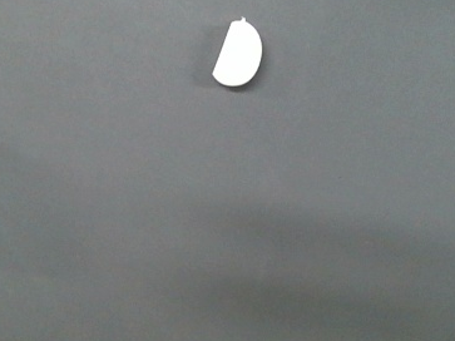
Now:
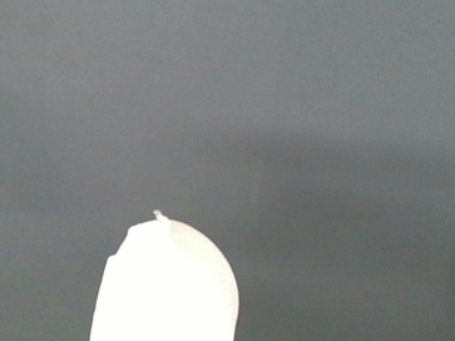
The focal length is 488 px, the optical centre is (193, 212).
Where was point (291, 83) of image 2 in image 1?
[300, 174]
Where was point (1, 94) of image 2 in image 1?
[35, 165]
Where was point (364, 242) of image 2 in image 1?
[361, 324]
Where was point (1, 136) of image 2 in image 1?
[30, 202]
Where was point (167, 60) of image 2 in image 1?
[189, 146]
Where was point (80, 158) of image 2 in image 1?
[101, 228]
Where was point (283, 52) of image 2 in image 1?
[294, 146]
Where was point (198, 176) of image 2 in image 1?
[209, 252]
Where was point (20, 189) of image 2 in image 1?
[41, 253]
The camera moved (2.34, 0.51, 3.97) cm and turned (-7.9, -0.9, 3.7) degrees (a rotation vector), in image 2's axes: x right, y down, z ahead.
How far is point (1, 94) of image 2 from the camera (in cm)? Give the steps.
Same point in image 1: (35, 165)
Lens distortion: small
With the camera's turn undone = (35, 165) rotated by (7.9, 0.9, -3.7) degrees = (35, 107)
Disparity in x = 35 - 1 = 34 px
Pixels from centre = 35 - 193 = -158 px
Depth = (focal length * move right - pixels from centre * move ahead) / disparity = (488 * 2.34 - (-158) * 3.97) / 34 = (1141.92 - (-627.26)) / 34 = 1769.18 / 34 = 52.0 cm
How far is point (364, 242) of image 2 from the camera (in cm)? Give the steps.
Same point in image 1: (361, 324)
Lens distortion: small
With the camera's turn undone = (361, 324) rotated by (7.9, 0.9, -3.7) degrees = (371, 244)
Disparity in x = 371 - 364 = 7 px, too small to triangulate
Depth: about 56.2 cm
